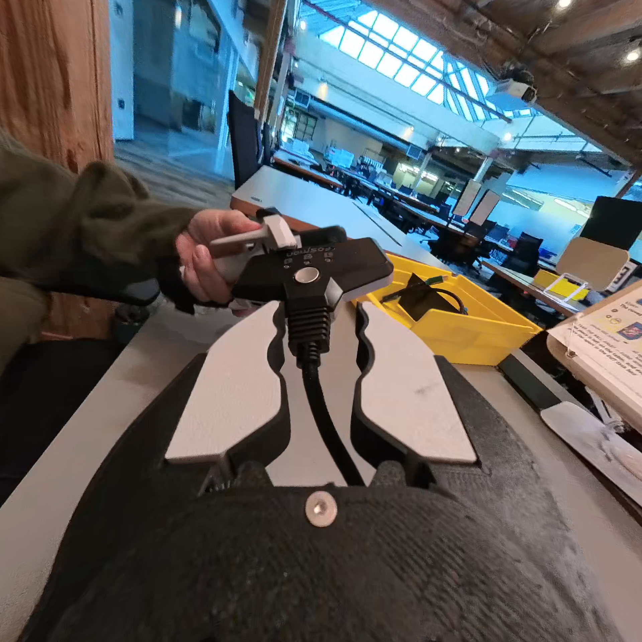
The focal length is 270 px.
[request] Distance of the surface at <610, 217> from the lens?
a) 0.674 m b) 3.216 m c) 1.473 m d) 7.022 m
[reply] c) 1.473 m
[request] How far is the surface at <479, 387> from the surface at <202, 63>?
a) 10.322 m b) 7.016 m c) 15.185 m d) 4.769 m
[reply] b) 7.016 m
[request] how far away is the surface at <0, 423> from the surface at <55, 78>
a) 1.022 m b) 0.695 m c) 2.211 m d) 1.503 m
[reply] b) 0.695 m
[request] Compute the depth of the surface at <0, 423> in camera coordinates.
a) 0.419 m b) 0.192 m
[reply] b) 0.192 m
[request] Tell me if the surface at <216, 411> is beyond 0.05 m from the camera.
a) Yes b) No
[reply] a) Yes
